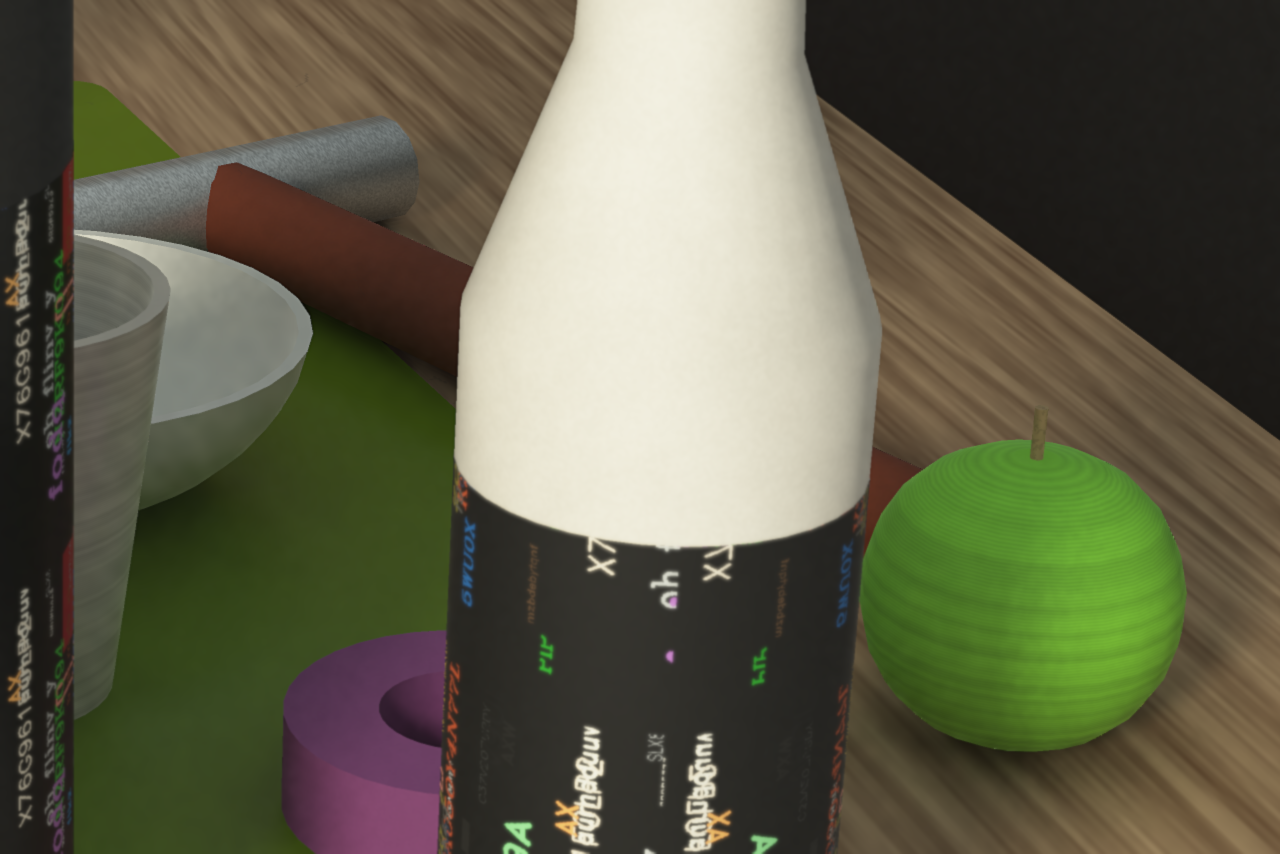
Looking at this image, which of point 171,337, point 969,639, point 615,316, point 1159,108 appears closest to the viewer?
point 615,316

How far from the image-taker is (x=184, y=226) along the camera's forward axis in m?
0.924

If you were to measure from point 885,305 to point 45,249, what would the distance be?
44.5 cm

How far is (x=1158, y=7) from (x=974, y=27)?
0.140 metres

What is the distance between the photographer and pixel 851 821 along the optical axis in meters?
0.692

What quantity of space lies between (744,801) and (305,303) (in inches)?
15.50

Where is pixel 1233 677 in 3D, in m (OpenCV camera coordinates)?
(0.119, 0.050, 0.758)

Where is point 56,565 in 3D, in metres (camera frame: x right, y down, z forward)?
(-0.084, 0.020, 0.546)

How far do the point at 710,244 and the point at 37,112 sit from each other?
0.093m

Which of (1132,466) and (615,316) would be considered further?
(1132,466)

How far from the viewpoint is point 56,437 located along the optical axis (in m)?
0.539

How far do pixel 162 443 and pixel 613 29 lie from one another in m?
0.272

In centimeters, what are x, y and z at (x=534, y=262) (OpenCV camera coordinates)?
(-1.4, -2.3, 51.9)

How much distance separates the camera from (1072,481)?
703 mm

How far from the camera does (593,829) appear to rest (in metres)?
0.537

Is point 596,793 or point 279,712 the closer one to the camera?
point 596,793

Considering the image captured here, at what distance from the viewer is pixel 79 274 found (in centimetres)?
72.2

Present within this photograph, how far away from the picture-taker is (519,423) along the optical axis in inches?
20.54

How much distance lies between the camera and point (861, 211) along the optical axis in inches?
39.79

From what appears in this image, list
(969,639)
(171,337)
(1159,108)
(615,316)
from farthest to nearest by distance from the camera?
(1159,108), (171,337), (969,639), (615,316)

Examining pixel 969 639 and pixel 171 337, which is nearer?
pixel 969 639

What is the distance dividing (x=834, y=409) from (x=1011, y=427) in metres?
0.356

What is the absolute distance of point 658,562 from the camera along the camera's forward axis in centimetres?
52.1
